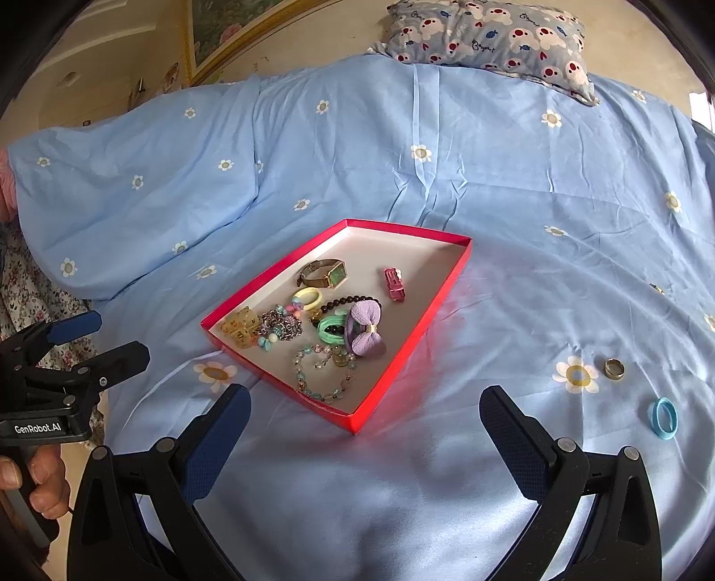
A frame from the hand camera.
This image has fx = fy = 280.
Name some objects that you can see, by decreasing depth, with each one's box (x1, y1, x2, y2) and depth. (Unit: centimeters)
1. red shallow box: [201, 219, 471, 434]; 34.1 cm
2. gold wristwatch: [296, 259, 347, 289]; 33.4 cm
3. pink hair clip: [384, 268, 405, 302]; 29.5 cm
4. green hair tie: [317, 315, 347, 345]; 25.5 cm
5. purple bow hair tie: [345, 300, 386, 357]; 23.1 cm
6. beaded bracelet: [293, 345, 357, 402]; 21.5 cm

